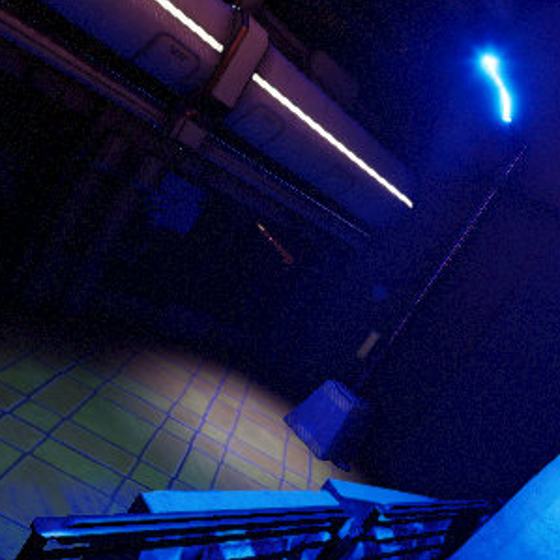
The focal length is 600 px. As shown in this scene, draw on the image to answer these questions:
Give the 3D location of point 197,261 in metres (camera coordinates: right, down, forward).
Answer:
(-1.35, -0.25, 10.68)

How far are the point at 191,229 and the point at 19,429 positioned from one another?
494 cm

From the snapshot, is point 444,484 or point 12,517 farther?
point 444,484

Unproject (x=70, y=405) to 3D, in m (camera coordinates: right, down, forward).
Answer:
(-2.32, 1.46, 6.95)

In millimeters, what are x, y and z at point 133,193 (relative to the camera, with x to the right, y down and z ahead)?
(-1978, -1135, 8895)

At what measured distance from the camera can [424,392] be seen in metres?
9.93

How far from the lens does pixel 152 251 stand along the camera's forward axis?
10.1 meters

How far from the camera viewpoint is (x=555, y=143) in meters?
9.71

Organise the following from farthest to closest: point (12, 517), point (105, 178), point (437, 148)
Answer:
1. point (437, 148)
2. point (105, 178)
3. point (12, 517)

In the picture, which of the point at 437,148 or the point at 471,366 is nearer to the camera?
the point at 471,366

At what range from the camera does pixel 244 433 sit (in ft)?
28.6

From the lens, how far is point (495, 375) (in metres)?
9.60

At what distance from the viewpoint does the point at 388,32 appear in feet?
34.7

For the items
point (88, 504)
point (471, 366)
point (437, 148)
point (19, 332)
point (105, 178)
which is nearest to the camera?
point (88, 504)

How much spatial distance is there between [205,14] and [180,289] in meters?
4.72

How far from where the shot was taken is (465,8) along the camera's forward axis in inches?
425

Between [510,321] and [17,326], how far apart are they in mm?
7227

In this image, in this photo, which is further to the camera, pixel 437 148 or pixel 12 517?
pixel 437 148

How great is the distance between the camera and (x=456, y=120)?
11.1 metres

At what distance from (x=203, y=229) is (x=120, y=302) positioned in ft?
5.92

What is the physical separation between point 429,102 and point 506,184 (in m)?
2.29

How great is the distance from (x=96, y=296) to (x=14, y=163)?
225cm

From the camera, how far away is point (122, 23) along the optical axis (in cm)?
698
